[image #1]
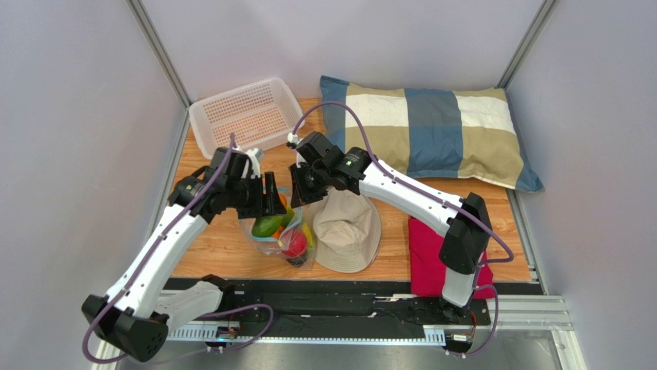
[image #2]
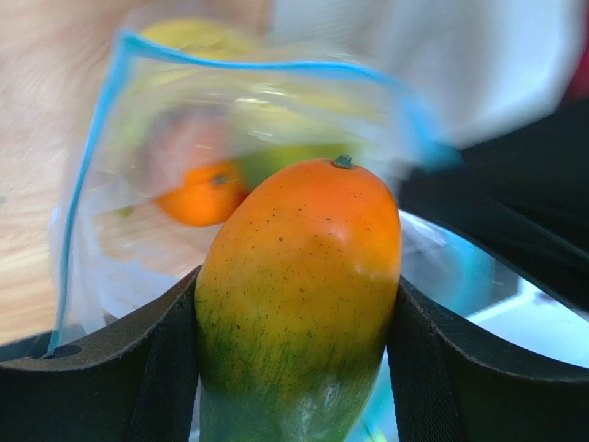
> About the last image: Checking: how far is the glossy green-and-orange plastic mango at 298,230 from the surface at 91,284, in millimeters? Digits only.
247
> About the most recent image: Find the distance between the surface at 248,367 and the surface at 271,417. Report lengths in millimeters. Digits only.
15
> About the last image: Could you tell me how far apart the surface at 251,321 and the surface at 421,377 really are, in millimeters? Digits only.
45
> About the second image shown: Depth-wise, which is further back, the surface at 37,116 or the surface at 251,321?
surface at 37,116
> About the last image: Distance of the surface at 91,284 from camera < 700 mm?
yes
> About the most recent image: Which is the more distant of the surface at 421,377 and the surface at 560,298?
surface at 560,298
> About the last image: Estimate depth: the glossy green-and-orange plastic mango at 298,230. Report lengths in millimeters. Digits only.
111
